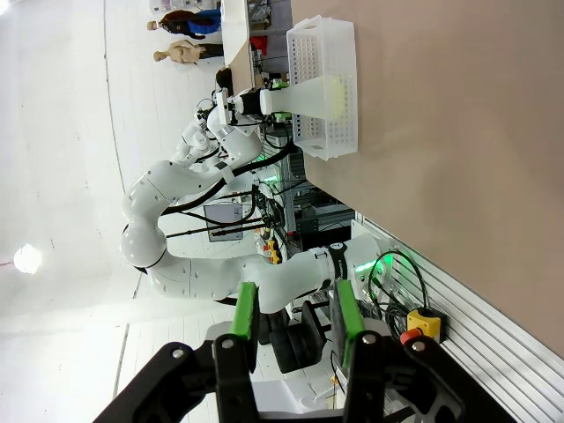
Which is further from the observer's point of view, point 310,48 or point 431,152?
point 310,48

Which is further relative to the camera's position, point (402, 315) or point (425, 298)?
point (402, 315)

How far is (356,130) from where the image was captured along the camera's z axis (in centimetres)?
61.8

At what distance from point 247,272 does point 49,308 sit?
440.0 cm

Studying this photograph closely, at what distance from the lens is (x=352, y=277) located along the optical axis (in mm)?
850

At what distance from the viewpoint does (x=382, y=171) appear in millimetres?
562

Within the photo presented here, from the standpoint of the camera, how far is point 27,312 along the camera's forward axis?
3.413 m

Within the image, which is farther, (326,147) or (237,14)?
(237,14)

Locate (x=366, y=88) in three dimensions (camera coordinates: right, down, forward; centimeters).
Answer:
(15.6, -24.2, 55.6)

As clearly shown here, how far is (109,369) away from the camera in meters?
2.803

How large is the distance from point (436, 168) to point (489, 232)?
0.125 metres

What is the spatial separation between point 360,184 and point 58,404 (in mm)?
3535

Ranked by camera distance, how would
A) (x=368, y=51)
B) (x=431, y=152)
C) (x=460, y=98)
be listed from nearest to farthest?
(x=460, y=98), (x=431, y=152), (x=368, y=51)

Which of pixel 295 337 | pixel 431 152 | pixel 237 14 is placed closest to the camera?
pixel 431 152

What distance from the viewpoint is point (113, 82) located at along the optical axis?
10.993 ft

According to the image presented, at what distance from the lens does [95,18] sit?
9.777ft

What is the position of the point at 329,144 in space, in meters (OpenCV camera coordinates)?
(0.088, -0.141, 0.602)

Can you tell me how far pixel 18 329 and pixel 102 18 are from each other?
4271mm

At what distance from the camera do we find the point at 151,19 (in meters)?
3.240

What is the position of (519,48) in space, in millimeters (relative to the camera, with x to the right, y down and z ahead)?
(248, -177, 235)

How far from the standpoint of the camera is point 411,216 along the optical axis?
0.502 meters

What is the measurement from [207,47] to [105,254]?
3.116 meters

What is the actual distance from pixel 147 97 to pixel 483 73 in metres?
4.030
